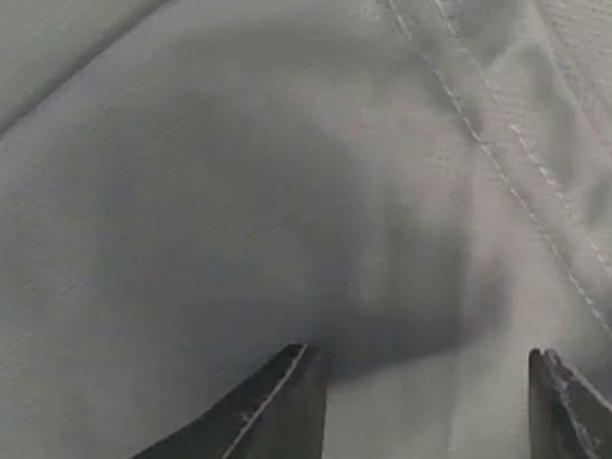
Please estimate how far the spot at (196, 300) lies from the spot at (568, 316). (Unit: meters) Around 0.071 m.
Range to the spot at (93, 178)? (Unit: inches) Around 5.2 in.
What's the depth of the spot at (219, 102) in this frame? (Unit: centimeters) Around 13.3 cm.
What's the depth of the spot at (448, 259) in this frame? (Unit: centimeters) Around 15.4 cm.
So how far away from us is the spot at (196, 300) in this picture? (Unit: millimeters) Around 144 mm.
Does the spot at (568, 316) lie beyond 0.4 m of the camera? No.
